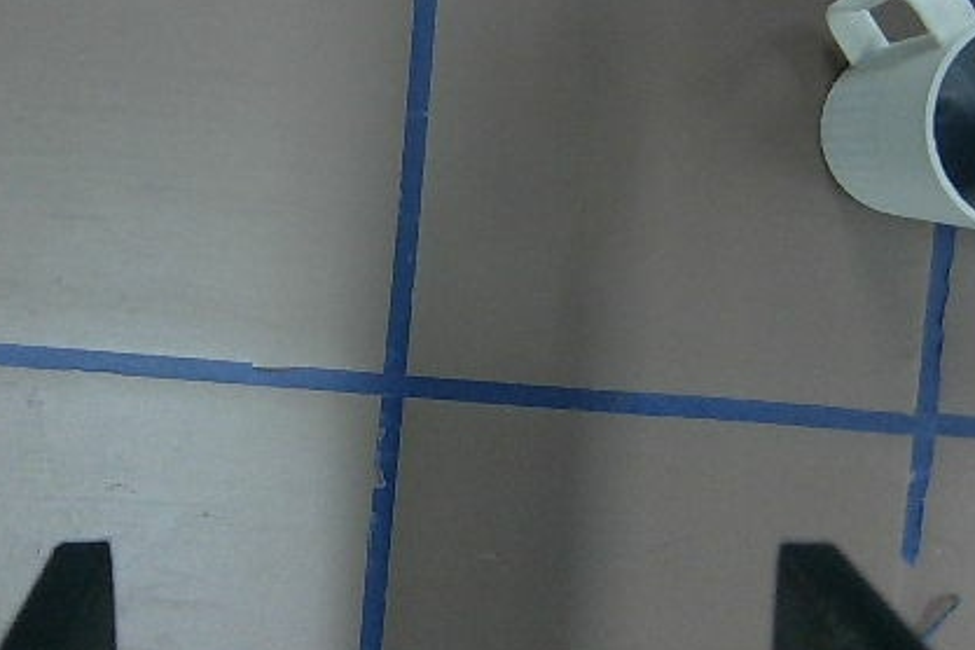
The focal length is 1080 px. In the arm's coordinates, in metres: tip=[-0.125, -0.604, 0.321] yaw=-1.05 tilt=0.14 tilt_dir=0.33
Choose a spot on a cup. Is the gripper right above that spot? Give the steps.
Cup: at (957, 120)
Spot straight below the gripper: (369, 324)
Gap right in the picture ~ 0.265 m
Gap up in the picture ~ 0.086 m
Picture right, in the arm's axes = (cos(yaw), sin(yaw)) = (cos(-1.05), sin(-1.05)) = (0.498, -0.867)
Picture up, in the arm's axes = (-sin(yaw), cos(yaw)) = (0.867, 0.498)
Move = gap right * picture right + gap up * picture up = 0.265 * (0.498, -0.867) + 0.086 * (0.867, 0.498) = (0.207, -0.187) m
New position = tip + move = (-0.125, -0.604) + (0.207, -0.187) = (0.082, -0.791) m
Distance to move = sqrt(0.207**2 + (-0.187)**2) = 0.279 m
Lined up (within 0.02 m)? 0.279 >= 0.02, so no
